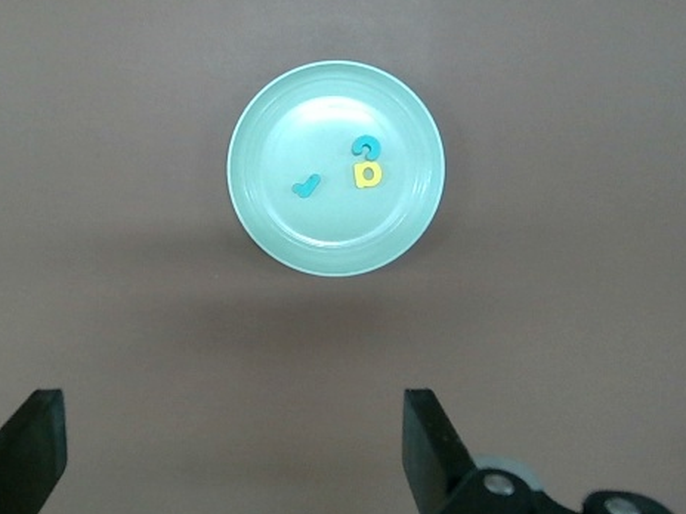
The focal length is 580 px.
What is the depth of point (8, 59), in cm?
55.0
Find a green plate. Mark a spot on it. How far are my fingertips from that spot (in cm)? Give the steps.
Where the fingertips would meet: at (236, 401), depth ≈ 16.4 cm
Green plate: at (334, 149), depth ≈ 53.8 cm
Forward = object depth − fingertip depth = 53.8 − 16.4 = 37.4 cm
Right of the fingertips ≈ 6.9 cm
Down from the fingertips ≈ -9.5 cm
Straight-line distance = √(forward² + right² + down²) = √(37.4² + 6.9² + (-9.5)²) = 39.2 cm
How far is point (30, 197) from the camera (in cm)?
56.4
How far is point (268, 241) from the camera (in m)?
0.54
